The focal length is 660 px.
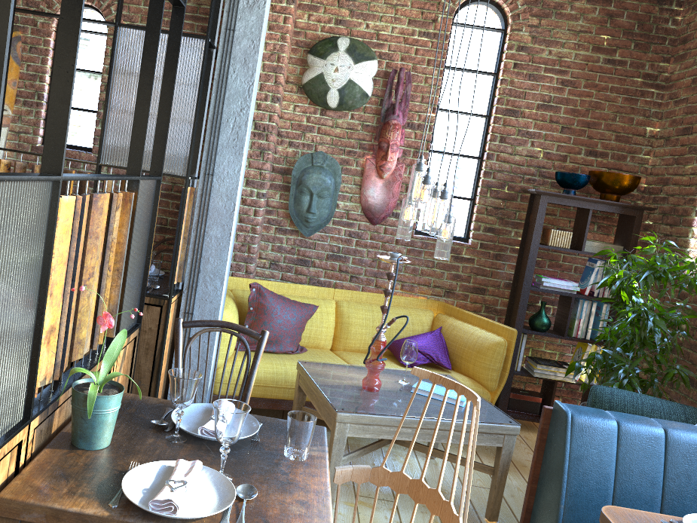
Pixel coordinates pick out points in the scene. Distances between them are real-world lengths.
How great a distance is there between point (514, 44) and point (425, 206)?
219cm

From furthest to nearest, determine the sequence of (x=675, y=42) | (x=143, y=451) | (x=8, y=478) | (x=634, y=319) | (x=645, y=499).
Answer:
(x=675, y=42), (x=634, y=319), (x=645, y=499), (x=143, y=451), (x=8, y=478)

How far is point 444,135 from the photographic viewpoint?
5031 mm

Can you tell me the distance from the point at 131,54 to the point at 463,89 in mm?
2738

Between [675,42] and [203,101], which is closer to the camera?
[203,101]

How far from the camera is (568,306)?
189 inches

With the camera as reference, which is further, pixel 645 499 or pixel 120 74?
pixel 120 74

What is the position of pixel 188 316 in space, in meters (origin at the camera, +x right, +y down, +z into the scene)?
(-0.84, 0.29, 3.43)

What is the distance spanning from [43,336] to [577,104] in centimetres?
432

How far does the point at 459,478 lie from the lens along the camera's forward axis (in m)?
3.82

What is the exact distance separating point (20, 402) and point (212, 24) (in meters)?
2.32

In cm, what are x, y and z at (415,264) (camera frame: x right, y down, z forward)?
(49, 2, 501)

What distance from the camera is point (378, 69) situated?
4.81 m

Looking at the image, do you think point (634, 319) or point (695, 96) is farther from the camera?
point (695, 96)

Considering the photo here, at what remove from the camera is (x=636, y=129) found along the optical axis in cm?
498

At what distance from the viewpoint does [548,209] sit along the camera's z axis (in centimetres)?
502

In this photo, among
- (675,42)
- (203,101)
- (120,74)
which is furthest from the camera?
(675,42)

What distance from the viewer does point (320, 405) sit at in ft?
10.7

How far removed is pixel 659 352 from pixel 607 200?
46.0 inches

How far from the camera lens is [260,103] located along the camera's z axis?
4.44 meters

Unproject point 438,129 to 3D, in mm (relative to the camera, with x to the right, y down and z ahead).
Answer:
(661, -988, 5021)

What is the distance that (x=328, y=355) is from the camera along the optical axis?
4.42 metres

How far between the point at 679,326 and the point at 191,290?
106 inches
